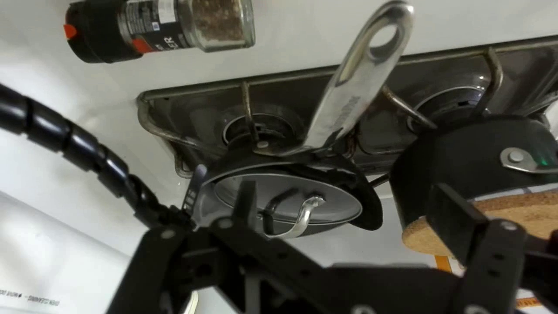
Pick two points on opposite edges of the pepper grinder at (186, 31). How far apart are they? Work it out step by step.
Physical size ≈ 12.3 cm
Edge pixels: (64, 31), (254, 31)
Size in pixels = 254 - 64 = 190 px
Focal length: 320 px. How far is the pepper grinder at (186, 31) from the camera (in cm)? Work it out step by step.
Depth = focal length × physical size / size in pixels = 320 × 12.3 / 190 = 20.7 cm
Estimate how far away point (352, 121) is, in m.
0.186
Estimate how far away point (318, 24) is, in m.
0.253
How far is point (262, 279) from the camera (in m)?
0.091
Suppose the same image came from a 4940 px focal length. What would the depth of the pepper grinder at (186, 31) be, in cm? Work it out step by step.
Depth = focal length × physical size / size in pixels = 4940 × 12.3 / 190 = 319.8 cm
